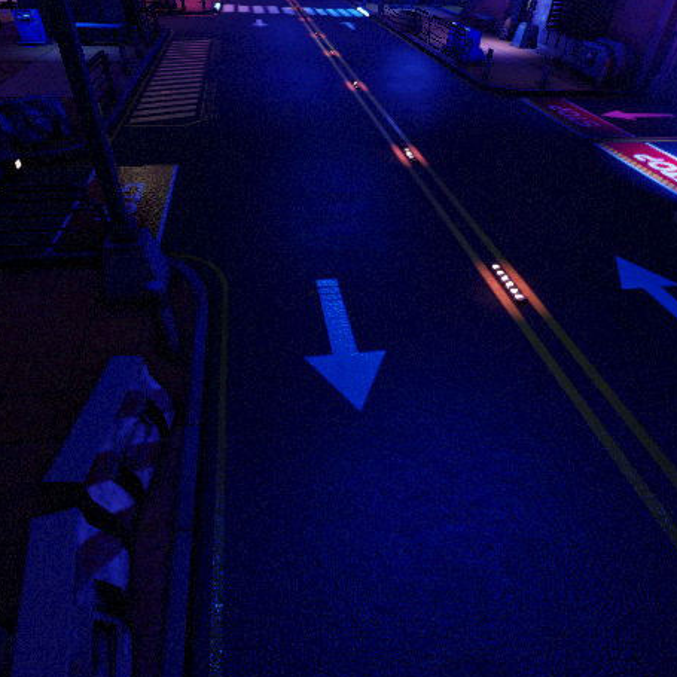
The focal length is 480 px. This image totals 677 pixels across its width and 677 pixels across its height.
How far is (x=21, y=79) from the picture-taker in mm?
16290

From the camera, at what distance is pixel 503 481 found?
199 inches

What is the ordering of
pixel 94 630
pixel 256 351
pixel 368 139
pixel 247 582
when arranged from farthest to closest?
pixel 368 139 → pixel 256 351 → pixel 247 582 → pixel 94 630

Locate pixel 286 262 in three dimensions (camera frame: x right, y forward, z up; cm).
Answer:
(-90, 836, 131)

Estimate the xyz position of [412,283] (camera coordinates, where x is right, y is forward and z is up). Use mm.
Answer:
(1255, 7993, 914)

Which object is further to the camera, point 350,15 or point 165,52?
point 350,15

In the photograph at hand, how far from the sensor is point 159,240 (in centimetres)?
880

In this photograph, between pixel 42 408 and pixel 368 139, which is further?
pixel 368 139

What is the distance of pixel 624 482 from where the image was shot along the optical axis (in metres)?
5.07

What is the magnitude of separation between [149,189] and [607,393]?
9580 mm

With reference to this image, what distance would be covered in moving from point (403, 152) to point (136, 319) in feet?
29.8

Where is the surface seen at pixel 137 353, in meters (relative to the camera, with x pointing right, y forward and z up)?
(-2.56, 6.16, -0.20)

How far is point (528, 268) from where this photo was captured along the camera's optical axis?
335 inches

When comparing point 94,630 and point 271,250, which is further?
point 271,250

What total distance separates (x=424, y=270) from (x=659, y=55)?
57.1 feet

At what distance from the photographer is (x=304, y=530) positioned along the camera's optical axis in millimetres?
4561

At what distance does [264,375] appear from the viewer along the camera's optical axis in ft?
20.3

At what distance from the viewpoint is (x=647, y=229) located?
32.4ft

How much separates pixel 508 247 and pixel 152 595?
802 cm

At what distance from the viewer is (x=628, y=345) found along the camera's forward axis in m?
6.90

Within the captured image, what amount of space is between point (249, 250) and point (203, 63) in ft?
51.9

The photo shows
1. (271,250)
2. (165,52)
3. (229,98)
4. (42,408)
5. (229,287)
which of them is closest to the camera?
(42,408)

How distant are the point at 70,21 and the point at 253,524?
5501mm
